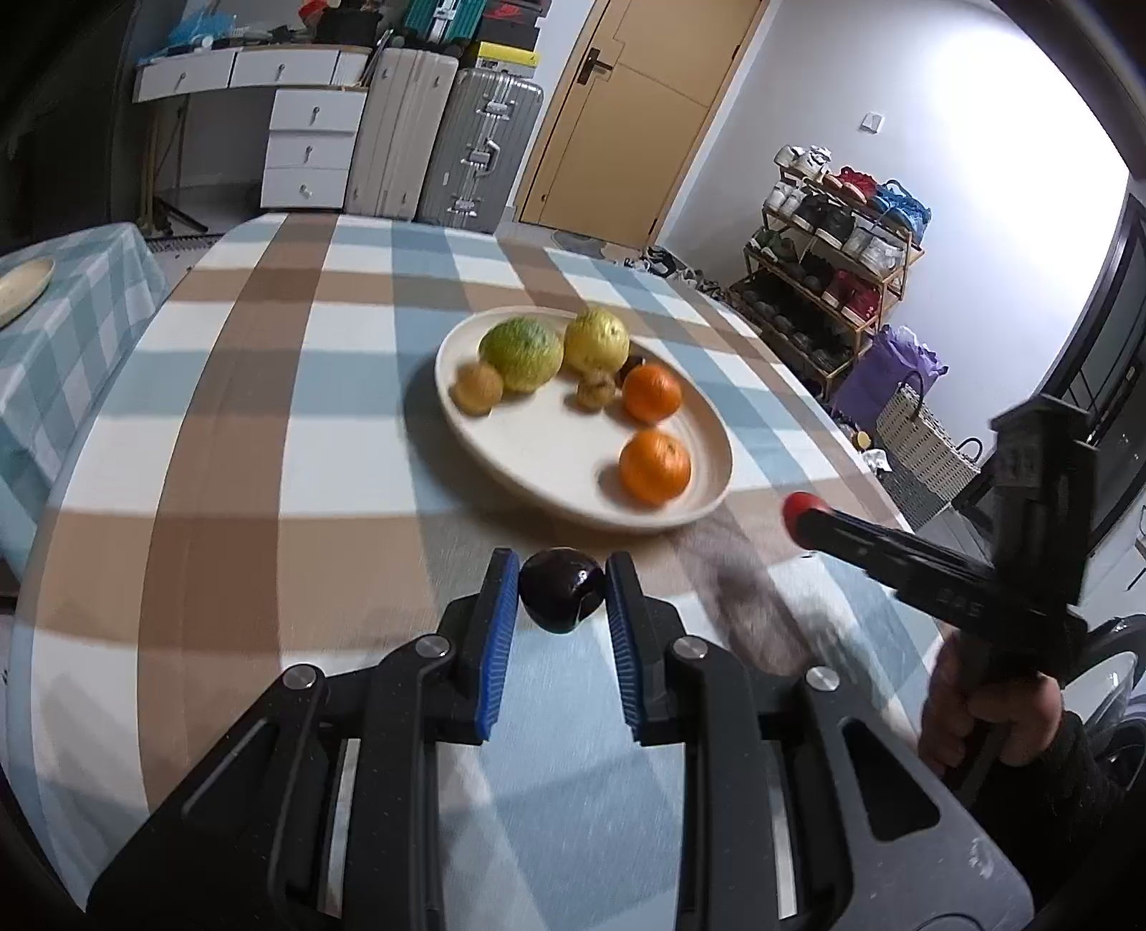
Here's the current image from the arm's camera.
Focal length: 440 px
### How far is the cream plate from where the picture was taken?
0.250 meters

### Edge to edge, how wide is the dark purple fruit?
0.025 meters

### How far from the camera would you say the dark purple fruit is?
0.116 meters

